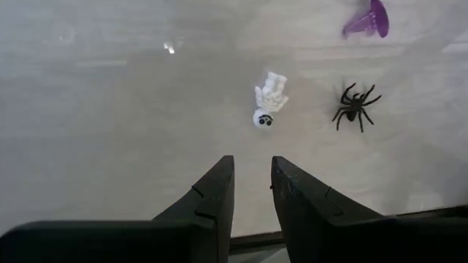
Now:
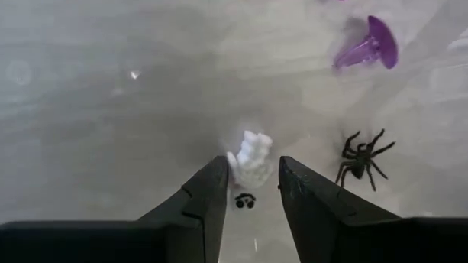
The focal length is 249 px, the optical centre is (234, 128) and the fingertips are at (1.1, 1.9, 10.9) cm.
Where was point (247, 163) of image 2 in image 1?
[269, 93]
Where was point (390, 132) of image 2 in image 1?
[379, 88]
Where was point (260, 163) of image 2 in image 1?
[278, 94]
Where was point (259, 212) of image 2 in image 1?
[274, 132]
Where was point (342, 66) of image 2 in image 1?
[348, 33]
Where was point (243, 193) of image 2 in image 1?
[264, 114]
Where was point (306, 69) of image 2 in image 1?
[319, 33]
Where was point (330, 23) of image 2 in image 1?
out of view
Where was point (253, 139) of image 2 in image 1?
[274, 77]
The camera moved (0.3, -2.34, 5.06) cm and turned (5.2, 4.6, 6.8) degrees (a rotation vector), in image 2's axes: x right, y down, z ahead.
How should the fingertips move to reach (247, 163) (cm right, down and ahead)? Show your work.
Same point in image 1: (269, 93)
Lens distortion: small
Without the rotation = (269, 93) rotated by (-5.2, -4.6, -6.8) degrees = (246, 113)
Parallax in y = 113 - 163 = -50 px
Pixels from centre = 113 - 128 = -15 px
Depth = (focal length · move down - pixels from centre · move ahead) / parallax = (249 · (-2.34) - (-15) · 5.06) / (-50) = (-582.66 - (-75.9)) / (-50) = -506.76 / (-50) = 10.1 cm
Right of the camera = (x - centre x) · depth / focal length = (247 - 234) · 10.1 / 249 = 0.5 cm
Down from the camera = (y - centre y) · depth / focal length = (163 - 128) · 10.1 / 249 = 1.4 cm
From the fingertips = (right, down, depth) - fingertips = (0.5, 1.4, 10.1) - (1.1, 1.9, 10.9) = (-0.6, -0.5, -0.8) cm
Between the fingers? yes
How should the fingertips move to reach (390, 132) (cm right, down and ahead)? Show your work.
Same point in image 1: (379, 88)
Lens distortion: small
Without the rotation = (379, 88) rotated by (-5.2, -4.6, -6.8) degrees = (348, 97)
Parallax in x = 348 - 390 = -42 px
Pixels from centre = 348 - 234 = 114 px
Depth = (focal length · move right - pixels from centre · move ahead) / parallax = (249 · 0.3 - 114 · 5.06) / (-42) = (74.7 - 576.84) / (-42) = -502.14 / (-42) = 12.0 cm
Right of the camera = (x - centre x) · depth / focal length = (390 - 234) · 12.0 / 249 = 7.5 cm
Down from the camera = (y - centre y) · depth / focal length = (132 - 128) · 12.0 / 249 = 0.2 cm
From the fingertips = (right, down, depth) - fingertips = (7.5, 0.2, 12.0) - (1.1, 1.9, 10.9) = (6.4, -1.7, 1.1) cm
Between the fingers? no
